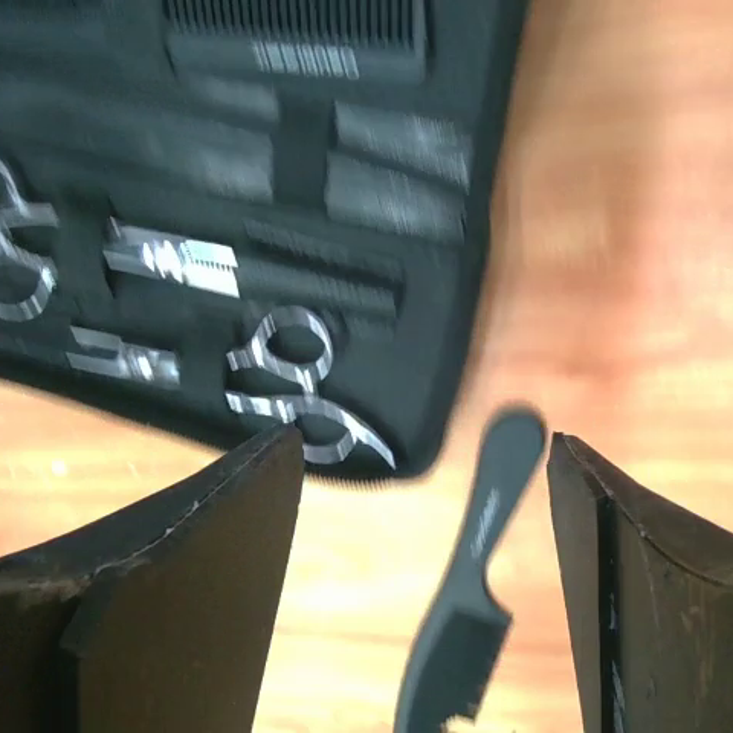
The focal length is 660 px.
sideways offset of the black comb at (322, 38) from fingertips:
28 millimetres left.
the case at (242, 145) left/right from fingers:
58 millimetres left.
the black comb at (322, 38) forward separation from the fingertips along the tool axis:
97 millimetres.
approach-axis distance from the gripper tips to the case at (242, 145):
98 millimetres.
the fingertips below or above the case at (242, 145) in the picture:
Below.
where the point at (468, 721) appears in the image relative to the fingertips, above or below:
Below.
